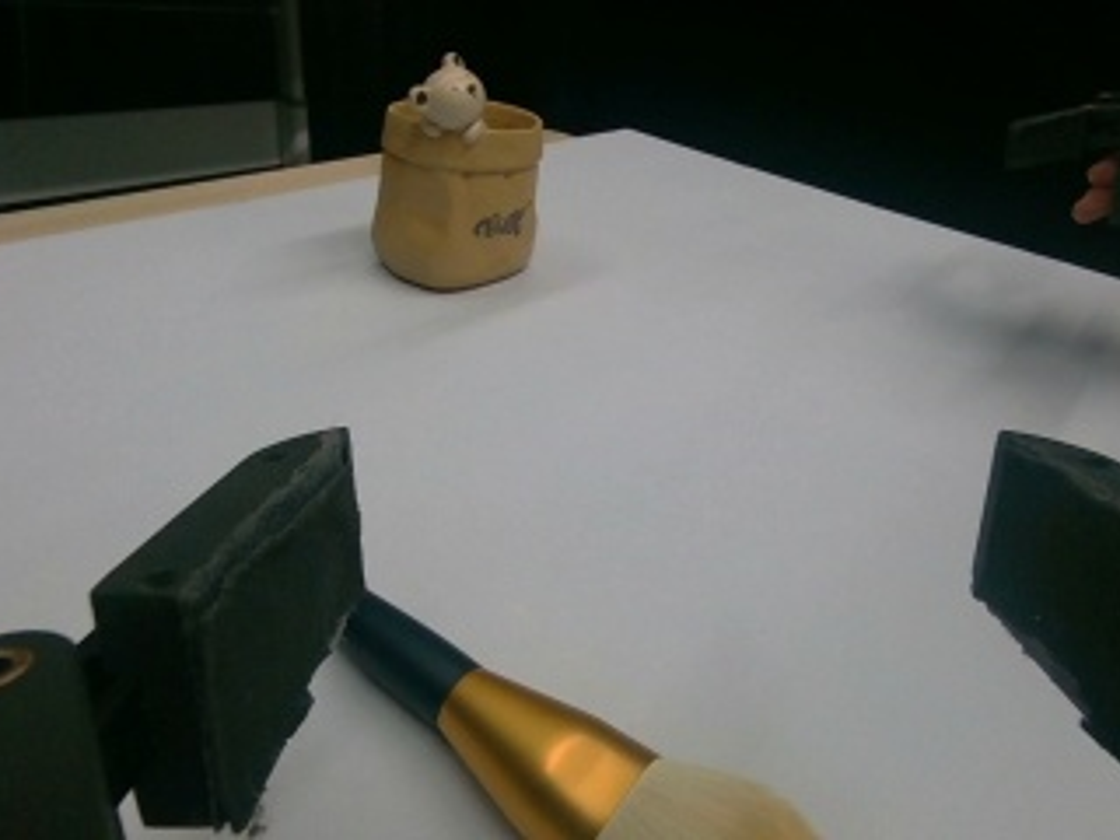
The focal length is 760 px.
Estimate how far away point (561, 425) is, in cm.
29.9
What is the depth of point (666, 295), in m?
0.414
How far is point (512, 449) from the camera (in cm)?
28.1
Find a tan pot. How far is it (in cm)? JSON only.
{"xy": [456, 201], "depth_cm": 35.5}
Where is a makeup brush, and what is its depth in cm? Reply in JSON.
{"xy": [579, 785], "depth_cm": 15.3}
